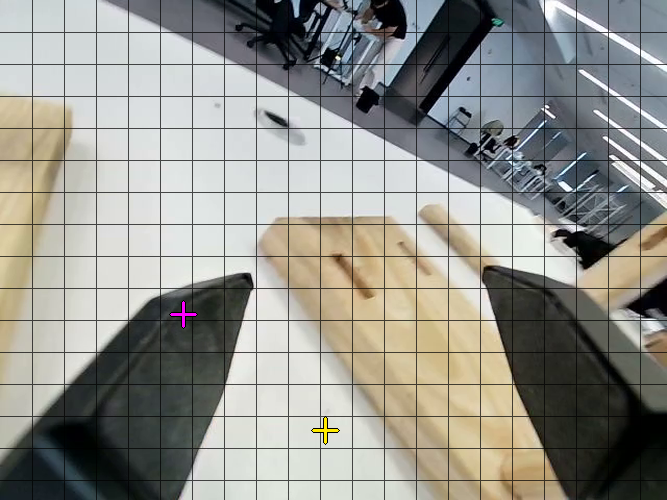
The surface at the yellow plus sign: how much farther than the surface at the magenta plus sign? 0.096 meters.
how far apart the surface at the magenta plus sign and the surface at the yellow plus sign 0.122 meters.
